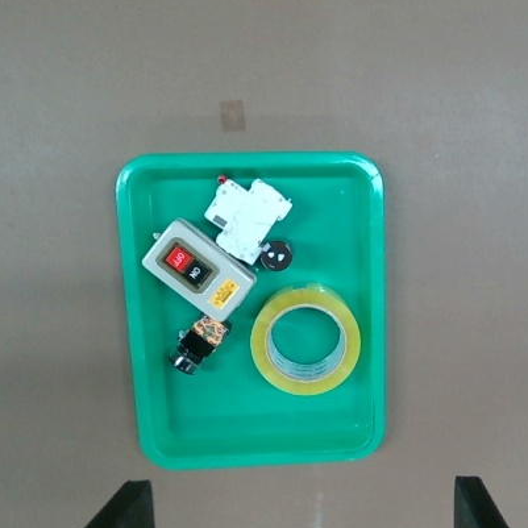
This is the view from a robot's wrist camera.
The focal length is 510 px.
If you spun the picture half a turn, which of the tape or the red button seen at (181,257) would sit higher in the frame? Answer: the tape
Moving from the red button seen at (181,257) to the dark round capacitor, does the horizontal pixel coordinate increase? Answer: yes
If the picture were reflected across its vertical centre line, is the red button seen at (181,257) then to the left or right of the dark round capacitor? Answer: right
If the items were listed from top to bottom as they appear in the image, would the tape come after the dark round capacitor? Answer: yes
